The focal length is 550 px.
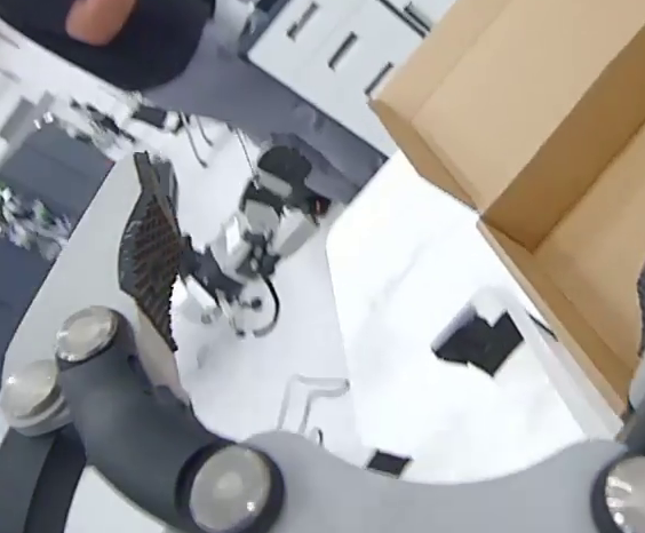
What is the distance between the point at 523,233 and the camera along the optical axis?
458mm

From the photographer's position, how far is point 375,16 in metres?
1.370

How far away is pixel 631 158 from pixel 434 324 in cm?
24.8

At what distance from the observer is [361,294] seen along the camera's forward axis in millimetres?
692

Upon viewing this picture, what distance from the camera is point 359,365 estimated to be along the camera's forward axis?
63.4cm

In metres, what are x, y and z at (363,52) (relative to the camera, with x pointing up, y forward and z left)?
(0.565, 1.427, -0.086)

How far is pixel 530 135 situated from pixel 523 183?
45 millimetres

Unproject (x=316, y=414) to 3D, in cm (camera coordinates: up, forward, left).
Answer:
(-48.6, 204.3, 1.6)

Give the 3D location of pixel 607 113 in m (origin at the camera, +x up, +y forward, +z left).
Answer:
(0.118, 0.408, -0.232)

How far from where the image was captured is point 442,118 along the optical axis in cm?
56.6

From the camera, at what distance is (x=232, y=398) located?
2637 millimetres

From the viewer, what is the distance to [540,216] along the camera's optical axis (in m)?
0.452

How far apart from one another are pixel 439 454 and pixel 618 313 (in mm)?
192

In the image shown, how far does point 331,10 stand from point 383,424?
44.47 inches

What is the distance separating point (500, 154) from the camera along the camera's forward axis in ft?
1.528

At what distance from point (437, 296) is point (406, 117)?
0.682ft

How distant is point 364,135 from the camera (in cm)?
157.1
